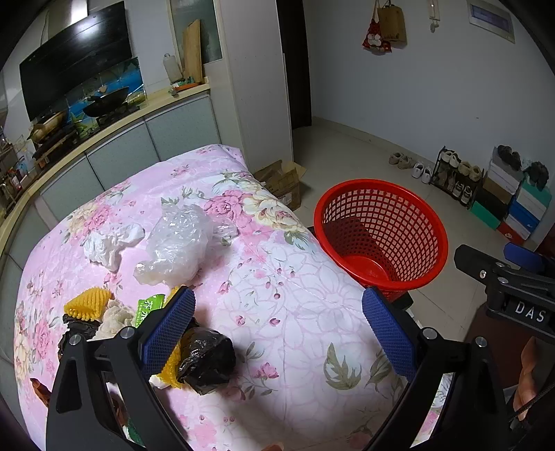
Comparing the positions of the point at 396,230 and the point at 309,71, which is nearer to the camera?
the point at 396,230

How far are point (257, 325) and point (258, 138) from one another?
102.7 centimetres

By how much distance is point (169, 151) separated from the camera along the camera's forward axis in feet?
3.320

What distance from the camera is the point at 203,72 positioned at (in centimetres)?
86.4

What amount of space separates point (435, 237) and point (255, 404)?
318 mm

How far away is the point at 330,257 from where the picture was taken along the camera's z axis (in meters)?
0.239

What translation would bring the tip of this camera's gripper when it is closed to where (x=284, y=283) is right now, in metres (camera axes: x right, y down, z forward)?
(0.007, 0.017, 0.074)

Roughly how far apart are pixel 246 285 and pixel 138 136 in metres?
1.069

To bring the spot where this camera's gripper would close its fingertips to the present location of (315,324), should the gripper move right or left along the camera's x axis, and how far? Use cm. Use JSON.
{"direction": "right", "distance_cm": 3.4}

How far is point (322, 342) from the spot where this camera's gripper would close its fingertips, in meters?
0.078

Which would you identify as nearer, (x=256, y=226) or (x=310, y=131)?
(x=256, y=226)

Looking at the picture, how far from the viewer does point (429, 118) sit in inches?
48.61

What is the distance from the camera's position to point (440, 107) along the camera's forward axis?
1.085 metres

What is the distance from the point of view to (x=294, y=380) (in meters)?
0.142

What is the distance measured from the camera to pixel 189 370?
0.357 feet

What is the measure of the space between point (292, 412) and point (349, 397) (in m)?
0.047

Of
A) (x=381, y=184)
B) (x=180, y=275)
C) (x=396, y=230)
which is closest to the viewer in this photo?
(x=180, y=275)

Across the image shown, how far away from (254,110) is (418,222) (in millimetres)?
904

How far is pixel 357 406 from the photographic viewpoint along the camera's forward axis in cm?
11.8

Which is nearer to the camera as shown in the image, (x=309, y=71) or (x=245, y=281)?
(x=245, y=281)

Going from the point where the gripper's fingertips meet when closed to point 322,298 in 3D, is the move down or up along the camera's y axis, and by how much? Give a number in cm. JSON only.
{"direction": "down", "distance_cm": 2.8}

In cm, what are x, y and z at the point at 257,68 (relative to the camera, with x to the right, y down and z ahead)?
(-8.8, -75.2, 78.2)

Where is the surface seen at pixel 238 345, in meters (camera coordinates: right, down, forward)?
(-0.033, 0.100, 0.166)

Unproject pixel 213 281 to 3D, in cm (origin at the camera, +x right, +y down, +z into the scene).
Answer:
(-6.7, 5.4, 21.5)

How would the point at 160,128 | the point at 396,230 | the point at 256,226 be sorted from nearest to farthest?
the point at 256,226 < the point at 396,230 < the point at 160,128

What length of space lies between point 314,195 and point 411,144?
111.4cm

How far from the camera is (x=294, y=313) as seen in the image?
18.2cm
